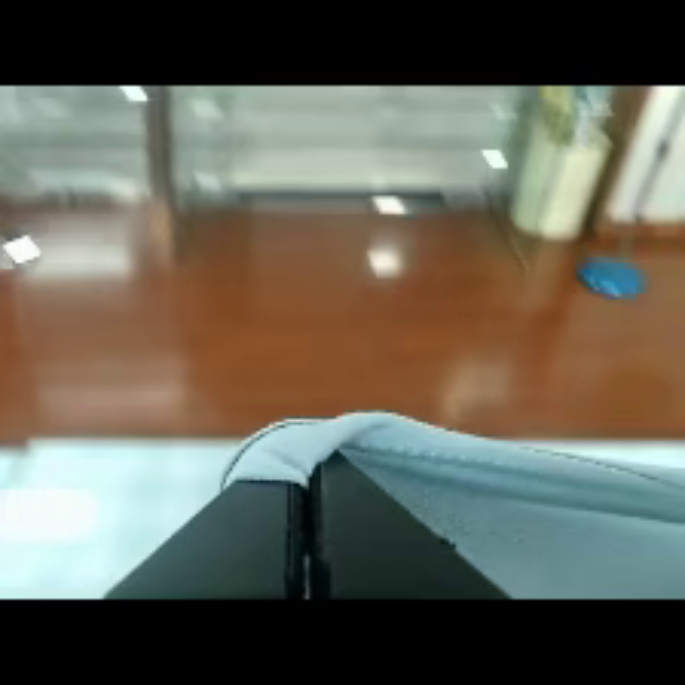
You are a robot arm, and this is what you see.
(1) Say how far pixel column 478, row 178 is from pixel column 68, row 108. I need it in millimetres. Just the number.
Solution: 567
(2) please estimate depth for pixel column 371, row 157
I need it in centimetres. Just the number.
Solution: 103.0
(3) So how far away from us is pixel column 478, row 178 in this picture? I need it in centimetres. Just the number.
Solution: 106.0
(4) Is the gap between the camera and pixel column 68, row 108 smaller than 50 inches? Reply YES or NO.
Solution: YES
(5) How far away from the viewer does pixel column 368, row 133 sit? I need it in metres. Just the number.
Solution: 1.008
